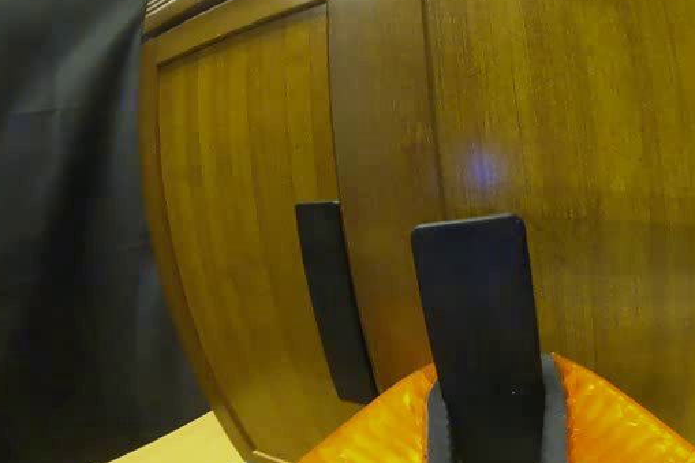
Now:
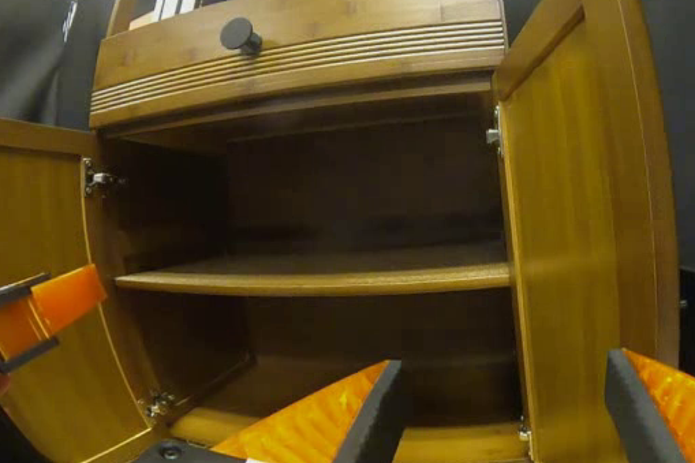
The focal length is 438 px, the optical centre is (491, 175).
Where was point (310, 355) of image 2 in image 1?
hidden
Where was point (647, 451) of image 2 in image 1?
on the gripper
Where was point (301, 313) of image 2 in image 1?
hidden
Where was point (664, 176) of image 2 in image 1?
moved
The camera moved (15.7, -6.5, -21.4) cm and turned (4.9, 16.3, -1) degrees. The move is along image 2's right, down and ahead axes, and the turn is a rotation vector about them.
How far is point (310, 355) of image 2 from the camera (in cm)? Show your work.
Same point in image 1: hidden, so can't triangulate
Depth: about 83.3 cm
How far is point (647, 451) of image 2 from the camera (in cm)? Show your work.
Same point in image 1: it moves with the camera, so can't triangulate
Depth: about 8.2 cm
